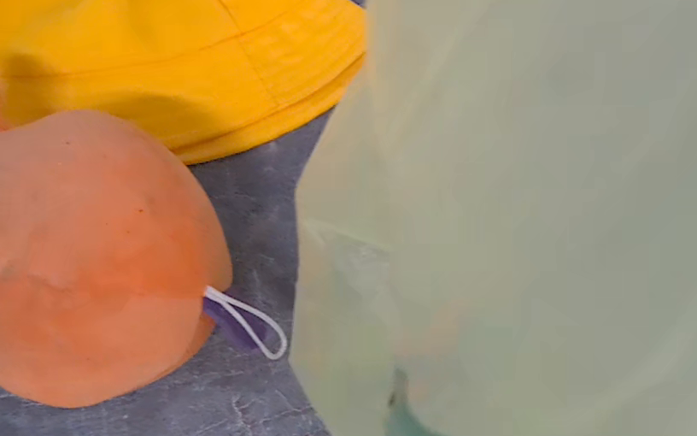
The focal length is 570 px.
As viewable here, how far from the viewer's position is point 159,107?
366mm

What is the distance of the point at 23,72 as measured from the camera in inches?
14.56

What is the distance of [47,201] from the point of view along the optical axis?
0.853ft

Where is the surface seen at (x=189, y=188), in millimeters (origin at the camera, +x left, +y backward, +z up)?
(65, -289, 10)

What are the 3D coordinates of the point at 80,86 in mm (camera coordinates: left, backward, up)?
(132, -367, 61)

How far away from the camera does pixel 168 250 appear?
26.3 centimetres

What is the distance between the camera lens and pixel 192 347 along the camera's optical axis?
28.2 cm

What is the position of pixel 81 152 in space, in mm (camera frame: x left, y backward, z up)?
(100, -274, 22)

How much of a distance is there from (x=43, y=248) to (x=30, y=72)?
15.0 centimetres

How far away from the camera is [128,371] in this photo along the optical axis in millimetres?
271

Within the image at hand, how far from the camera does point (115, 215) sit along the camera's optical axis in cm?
26.0

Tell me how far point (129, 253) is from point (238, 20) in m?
0.181

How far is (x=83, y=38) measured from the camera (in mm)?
371

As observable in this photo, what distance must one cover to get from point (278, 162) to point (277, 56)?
0.202 feet

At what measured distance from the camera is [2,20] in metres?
0.385
